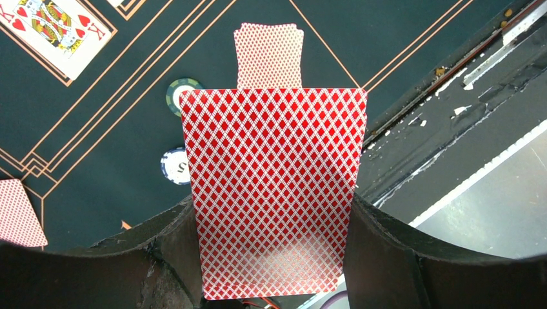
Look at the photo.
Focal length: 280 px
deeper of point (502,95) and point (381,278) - point (502,95)
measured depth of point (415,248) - 7.1 centimeters
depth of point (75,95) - 28.1 centimeters
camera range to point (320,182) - 10.7 centimeters
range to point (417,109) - 31.5 centimeters
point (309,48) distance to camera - 28.4 centimeters
